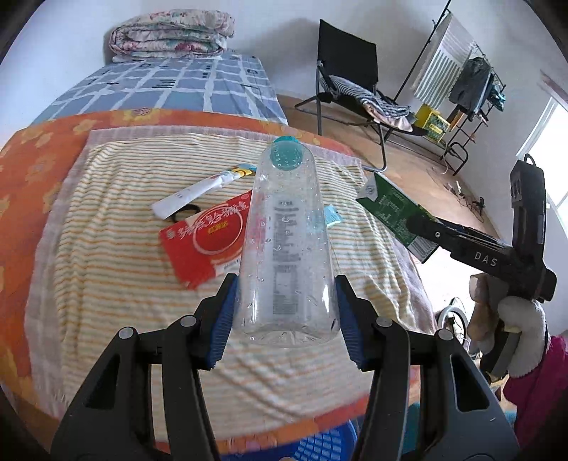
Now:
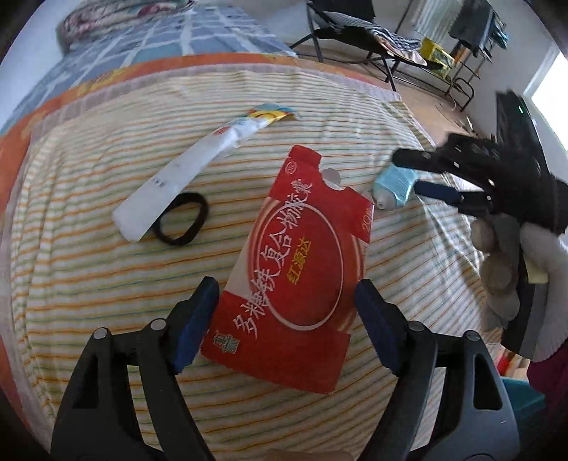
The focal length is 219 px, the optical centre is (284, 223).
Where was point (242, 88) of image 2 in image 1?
[234, 150]
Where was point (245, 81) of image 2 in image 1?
[238, 144]
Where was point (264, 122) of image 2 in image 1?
[238, 176]
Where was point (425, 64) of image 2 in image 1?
[410, 130]
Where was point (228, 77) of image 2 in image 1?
[228, 140]
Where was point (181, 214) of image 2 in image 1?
[186, 214]
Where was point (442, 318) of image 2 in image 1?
hidden
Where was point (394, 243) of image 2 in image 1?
hidden
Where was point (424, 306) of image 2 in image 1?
hidden
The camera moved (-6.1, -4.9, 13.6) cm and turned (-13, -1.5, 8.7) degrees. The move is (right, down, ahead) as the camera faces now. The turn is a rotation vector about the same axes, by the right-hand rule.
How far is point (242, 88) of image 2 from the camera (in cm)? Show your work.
In image 1: (234, 150)
Lens distortion: too large to triangulate
Depth ~ 22.1 cm
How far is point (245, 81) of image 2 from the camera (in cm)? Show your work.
In image 1: (238, 144)
Lens distortion: too large to triangulate
Depth ~ 23.1 cm
